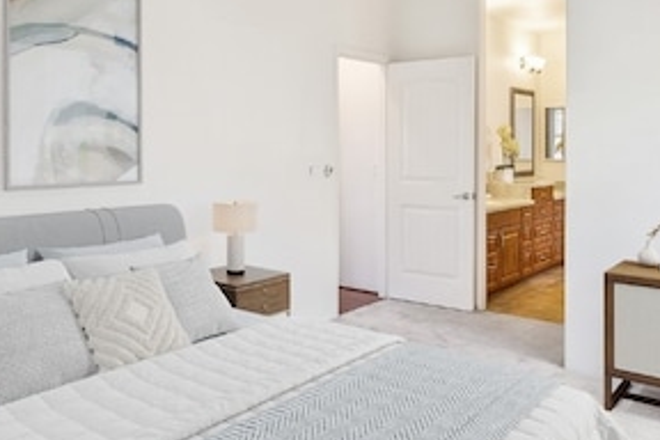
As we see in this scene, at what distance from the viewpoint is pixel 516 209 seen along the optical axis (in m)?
6.12

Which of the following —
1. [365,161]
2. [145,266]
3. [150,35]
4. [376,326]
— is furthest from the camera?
[365,161]

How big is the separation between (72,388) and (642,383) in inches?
112

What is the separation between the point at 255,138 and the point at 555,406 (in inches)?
105

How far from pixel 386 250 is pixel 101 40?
322 centimetres

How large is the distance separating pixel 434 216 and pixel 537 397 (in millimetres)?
3414

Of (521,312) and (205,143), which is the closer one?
(205,143)

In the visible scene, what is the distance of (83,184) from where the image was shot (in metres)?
3.25

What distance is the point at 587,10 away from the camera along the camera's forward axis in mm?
3782

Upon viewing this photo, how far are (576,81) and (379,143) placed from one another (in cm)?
213

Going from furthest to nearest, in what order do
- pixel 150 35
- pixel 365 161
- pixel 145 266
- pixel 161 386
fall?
pixel 365 161, pixel 150 35, pixel 145 266, pixel 161 386

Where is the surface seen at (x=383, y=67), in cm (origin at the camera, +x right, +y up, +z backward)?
(45, 131, -554)

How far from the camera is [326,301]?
4.93 metres

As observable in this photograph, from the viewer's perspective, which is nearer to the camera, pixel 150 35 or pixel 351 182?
pixel 150 35

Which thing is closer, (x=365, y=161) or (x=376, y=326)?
(x=376, y=326)

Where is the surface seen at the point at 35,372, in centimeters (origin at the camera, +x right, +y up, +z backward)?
(-94, -48, -211)

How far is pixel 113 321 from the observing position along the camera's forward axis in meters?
2.34

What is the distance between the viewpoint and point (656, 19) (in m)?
3.60

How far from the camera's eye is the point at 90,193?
10.8 ft

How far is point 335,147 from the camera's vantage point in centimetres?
493

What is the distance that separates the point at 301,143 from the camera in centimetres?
459

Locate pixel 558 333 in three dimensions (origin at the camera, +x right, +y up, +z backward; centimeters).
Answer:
(159, -77, -483)

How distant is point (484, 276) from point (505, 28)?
3228 millimetres
